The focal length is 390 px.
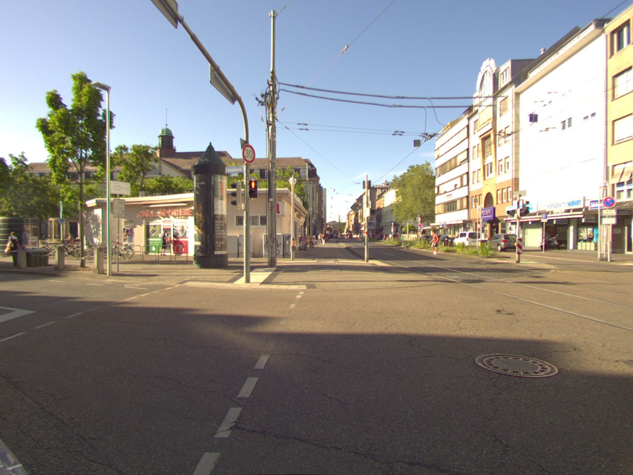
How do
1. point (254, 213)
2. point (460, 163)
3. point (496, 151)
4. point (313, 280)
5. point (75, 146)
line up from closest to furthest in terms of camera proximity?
point (313, 280) → point (75, 146) → point (254, 213) → point (496, 151) → point (460, 163)

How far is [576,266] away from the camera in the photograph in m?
16.3

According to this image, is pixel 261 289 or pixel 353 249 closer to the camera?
pixel 261 289

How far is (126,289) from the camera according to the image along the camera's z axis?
1055cm

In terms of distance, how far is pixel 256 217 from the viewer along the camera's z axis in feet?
78.0

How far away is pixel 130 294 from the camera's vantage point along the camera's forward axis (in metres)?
9.33

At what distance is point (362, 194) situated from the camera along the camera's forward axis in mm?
20521

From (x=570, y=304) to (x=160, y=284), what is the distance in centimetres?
1043

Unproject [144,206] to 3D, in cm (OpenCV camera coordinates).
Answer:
(-1233, -217, 2760)

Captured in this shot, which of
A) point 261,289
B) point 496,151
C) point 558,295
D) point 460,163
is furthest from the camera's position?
point 460,163

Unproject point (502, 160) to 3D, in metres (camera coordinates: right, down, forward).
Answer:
(20.98, -8.45, 45.94)

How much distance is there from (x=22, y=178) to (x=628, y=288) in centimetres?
3751

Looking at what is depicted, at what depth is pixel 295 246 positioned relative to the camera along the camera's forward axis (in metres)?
21.1

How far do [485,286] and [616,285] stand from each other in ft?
10.9

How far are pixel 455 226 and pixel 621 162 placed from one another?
38640 mm

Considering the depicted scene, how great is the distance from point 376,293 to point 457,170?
56800 mm

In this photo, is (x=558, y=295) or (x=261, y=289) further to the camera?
(x=261, y=289)

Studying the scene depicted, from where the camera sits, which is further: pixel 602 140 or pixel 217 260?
pixel 602 140

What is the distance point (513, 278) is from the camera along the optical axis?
12114 millimetres

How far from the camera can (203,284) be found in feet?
38.3

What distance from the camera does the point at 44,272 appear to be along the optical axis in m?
15.6

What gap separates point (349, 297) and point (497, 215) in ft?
144

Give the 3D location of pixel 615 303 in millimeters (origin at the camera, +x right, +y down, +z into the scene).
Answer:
(5725, 1234, 7913)
